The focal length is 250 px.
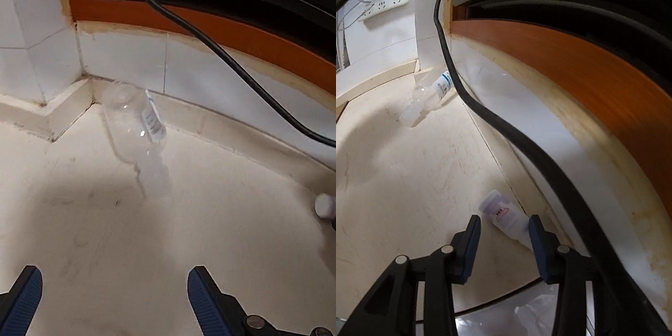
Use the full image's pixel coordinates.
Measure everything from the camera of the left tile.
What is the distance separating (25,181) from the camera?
23.9 cm

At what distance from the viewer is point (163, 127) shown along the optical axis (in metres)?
0.252

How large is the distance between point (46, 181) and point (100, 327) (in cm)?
15.7

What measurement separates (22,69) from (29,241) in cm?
18.2

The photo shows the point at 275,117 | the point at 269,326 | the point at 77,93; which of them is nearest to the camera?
the point at 269,326

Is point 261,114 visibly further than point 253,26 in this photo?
Yes

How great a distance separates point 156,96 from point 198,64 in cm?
6.8

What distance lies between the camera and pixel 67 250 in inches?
7.86

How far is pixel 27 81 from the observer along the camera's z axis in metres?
0.240

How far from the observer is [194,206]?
0.793 ft

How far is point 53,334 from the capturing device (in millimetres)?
153

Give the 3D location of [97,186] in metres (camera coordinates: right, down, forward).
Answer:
(-0.069, 0.018, 0.244)

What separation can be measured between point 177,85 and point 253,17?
4.38 inches

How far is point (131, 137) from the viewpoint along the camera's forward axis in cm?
28.8

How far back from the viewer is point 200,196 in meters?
0.249

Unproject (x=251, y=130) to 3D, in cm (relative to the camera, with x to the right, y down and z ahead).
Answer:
(9.1, -4.2, 26.1)

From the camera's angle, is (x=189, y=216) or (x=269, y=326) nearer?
(x=269, y=326)

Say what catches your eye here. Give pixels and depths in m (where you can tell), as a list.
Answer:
- counter [113, 297]: 0.180 m
- clear bottle [134, 125]
